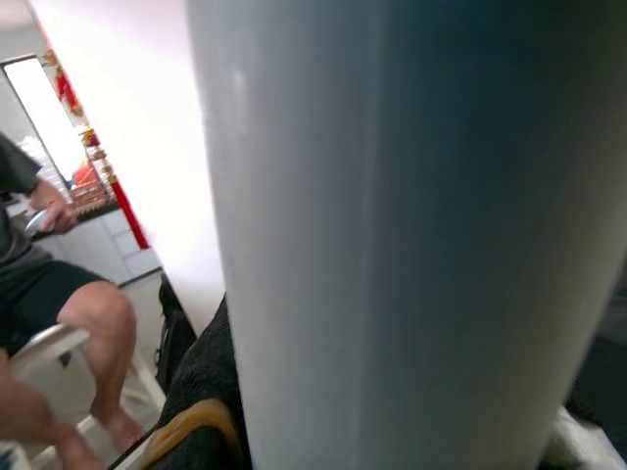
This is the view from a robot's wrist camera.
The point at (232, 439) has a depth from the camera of 6.5 centimeters.
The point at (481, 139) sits 4.1 centimeters from the camera.
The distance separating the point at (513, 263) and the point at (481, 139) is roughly 1.6 centimeters.
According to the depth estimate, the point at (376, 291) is 5.0 centimeters from the camera.
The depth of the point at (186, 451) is 6.1 centimeters.
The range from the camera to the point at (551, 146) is 4.3 centimeters.
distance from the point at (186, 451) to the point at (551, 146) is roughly 6.5 centimeters
